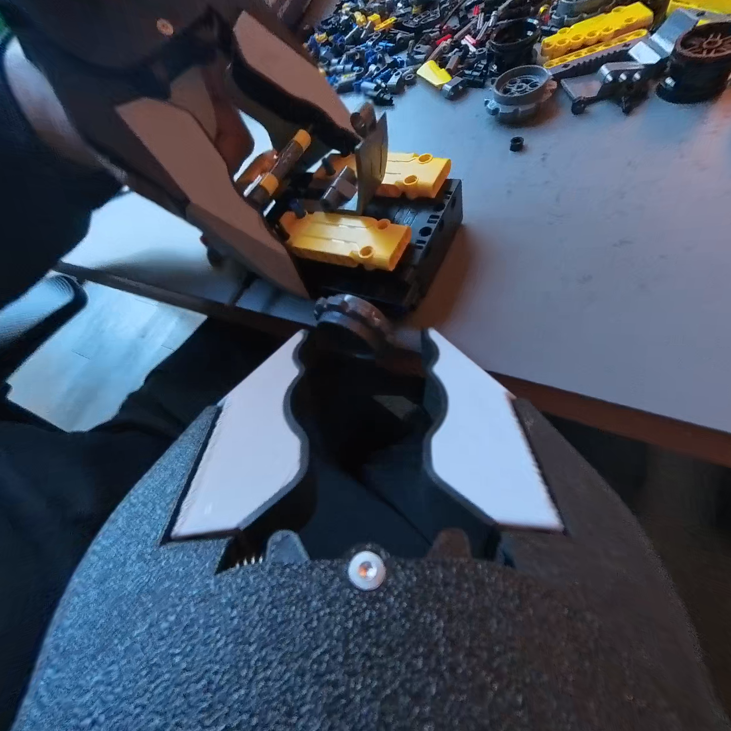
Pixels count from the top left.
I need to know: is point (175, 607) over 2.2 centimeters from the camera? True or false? True
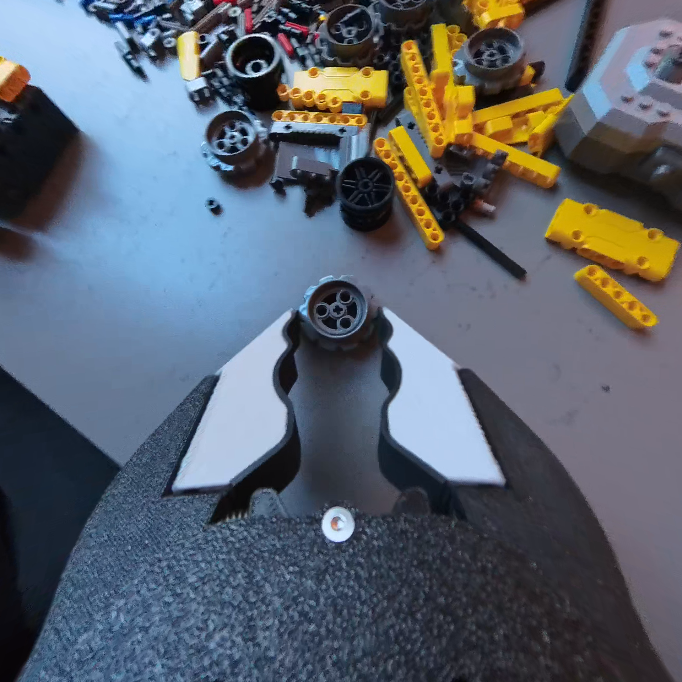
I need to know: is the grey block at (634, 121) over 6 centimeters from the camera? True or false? True
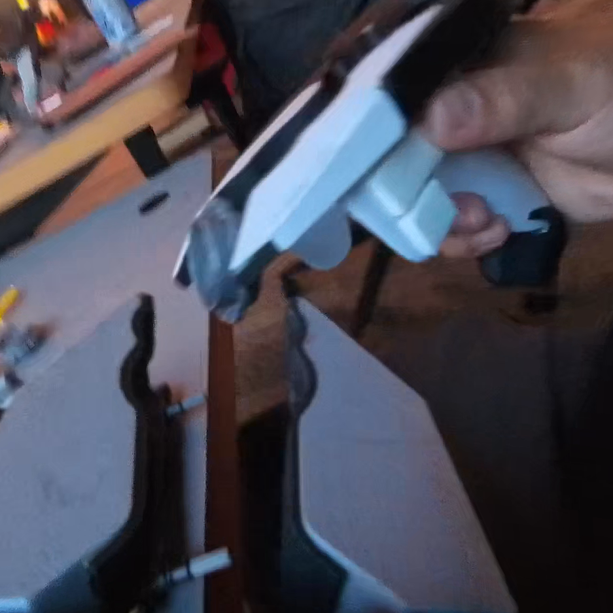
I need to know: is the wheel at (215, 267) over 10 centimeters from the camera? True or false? True
